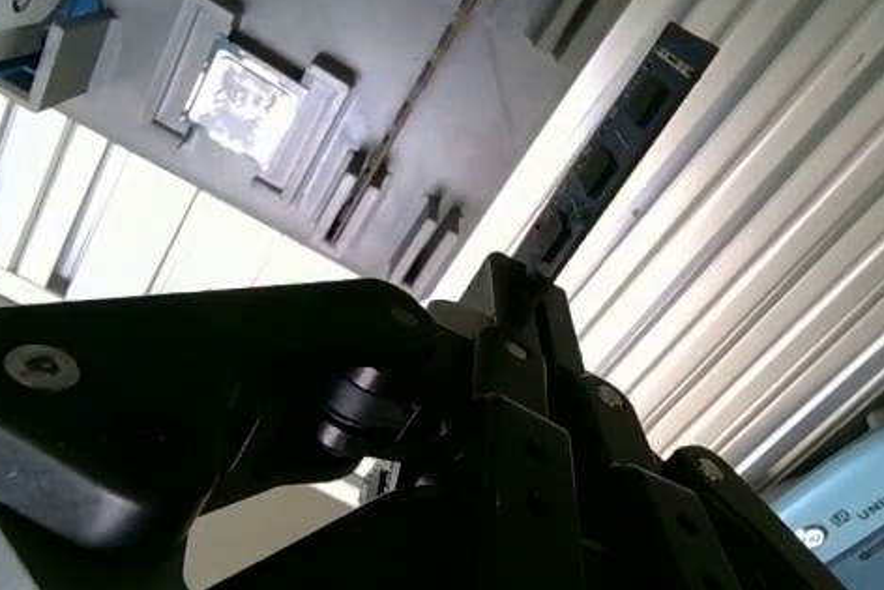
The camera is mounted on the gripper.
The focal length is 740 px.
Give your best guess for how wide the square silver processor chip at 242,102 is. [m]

I'd put it at 0.037 m.

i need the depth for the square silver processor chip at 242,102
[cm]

Depth: 28.0 cm.

